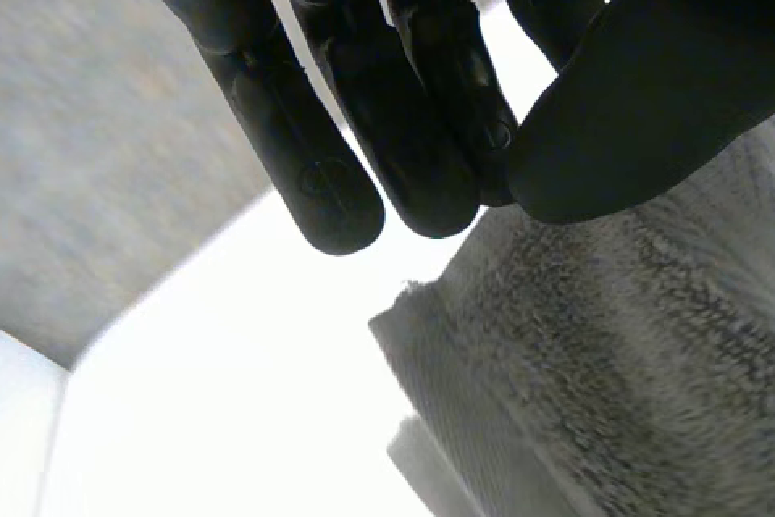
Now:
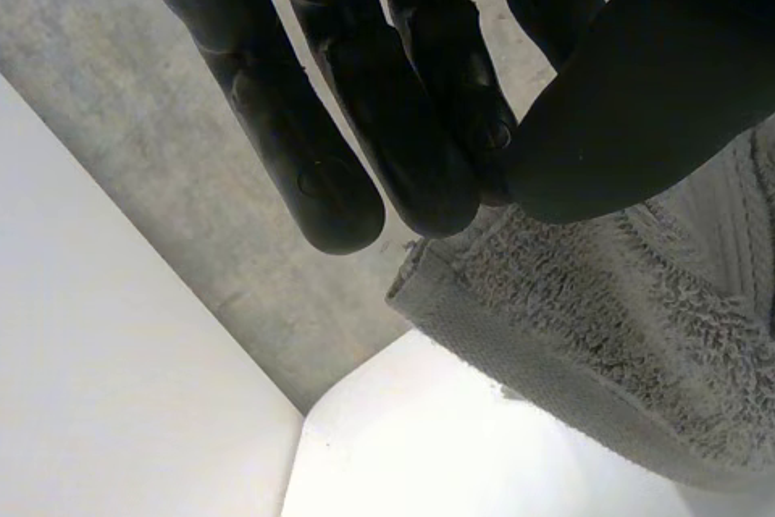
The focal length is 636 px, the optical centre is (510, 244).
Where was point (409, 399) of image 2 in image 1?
[178, 344]
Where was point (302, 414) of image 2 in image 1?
[67, 371]
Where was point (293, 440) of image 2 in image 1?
[55, 403]
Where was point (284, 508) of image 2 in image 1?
[50, 475]
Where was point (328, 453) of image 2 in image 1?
[95, 410]
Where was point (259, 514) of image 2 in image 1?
[17, 489]
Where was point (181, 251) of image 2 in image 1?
out of view
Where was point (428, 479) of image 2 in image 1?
[197, 426]
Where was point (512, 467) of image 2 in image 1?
[275, 405]
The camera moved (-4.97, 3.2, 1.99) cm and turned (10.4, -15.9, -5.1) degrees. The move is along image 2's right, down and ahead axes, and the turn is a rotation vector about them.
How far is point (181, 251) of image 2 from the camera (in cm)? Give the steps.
Same point in image 1: out of view, so can't triangulate
Depth ≈ 62.0 cm
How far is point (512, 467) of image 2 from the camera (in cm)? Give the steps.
Same point in image 1: (275, 405)
Lens distortion: small
Without the rotation = (275, 405) rotated by (-10.4, 15.9, 5.1) degrees = (435, 506)
Parallax in x = 435 − 512 = -77 px
Pixels from centre = 435 − 510 = -75 px
Depth = (focal length × move right − pixels from centre × move ahead) ÷ parallax = (636 × (-4.97) − (-75) × 1.99) ÷ (-77) = (-3160.92 − (-149.25)) ÷ (-77) = -3011.67 ÷ (-77) = 39.1 cm
